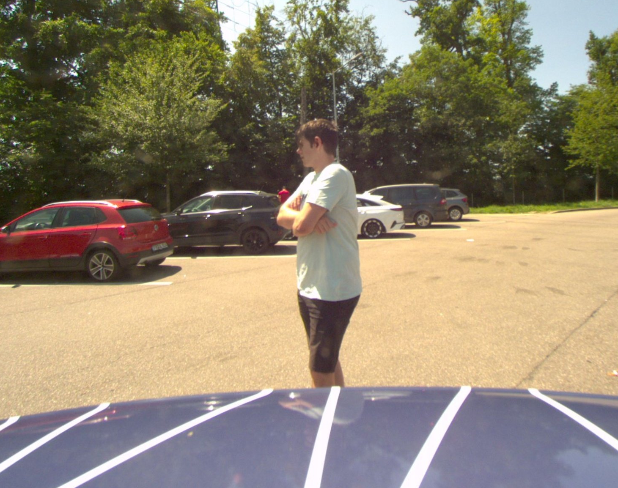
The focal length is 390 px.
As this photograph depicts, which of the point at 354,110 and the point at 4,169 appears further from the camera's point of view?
the point at 354,110

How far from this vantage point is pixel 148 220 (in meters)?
7.91

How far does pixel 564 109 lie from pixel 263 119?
29.3 m

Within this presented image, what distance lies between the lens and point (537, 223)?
15.3 meters

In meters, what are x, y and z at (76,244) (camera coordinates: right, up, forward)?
(-4.09, 0.04, 7.26)

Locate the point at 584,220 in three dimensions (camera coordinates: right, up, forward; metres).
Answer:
(12.38, 1.04, 16.32)

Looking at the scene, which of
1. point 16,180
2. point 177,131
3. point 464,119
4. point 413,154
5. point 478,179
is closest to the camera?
point 177,131

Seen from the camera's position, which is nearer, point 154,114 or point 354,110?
point 154,114

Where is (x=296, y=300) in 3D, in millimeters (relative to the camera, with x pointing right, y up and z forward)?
(-52, -291, 2099)

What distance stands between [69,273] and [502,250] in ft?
31.1

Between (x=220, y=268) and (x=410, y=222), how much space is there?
809cm

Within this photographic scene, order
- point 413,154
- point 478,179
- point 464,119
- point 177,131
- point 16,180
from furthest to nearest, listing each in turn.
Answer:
1. point 478,179
2. point 413,154
3. point 464,119
4. point 16,180
5. point 177,131

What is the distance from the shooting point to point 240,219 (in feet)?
31.6

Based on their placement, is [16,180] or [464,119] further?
[464,119]

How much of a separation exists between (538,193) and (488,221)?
2197 cm

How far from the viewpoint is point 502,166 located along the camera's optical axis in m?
27.2

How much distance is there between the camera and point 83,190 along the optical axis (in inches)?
835

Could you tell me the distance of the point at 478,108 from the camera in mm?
26428

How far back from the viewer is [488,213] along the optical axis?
64.9ft

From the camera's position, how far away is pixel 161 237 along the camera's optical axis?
26.3 ft

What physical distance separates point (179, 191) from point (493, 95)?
25015 mm

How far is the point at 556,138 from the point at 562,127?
205cm

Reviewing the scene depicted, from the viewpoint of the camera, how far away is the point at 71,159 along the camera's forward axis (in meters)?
20.3
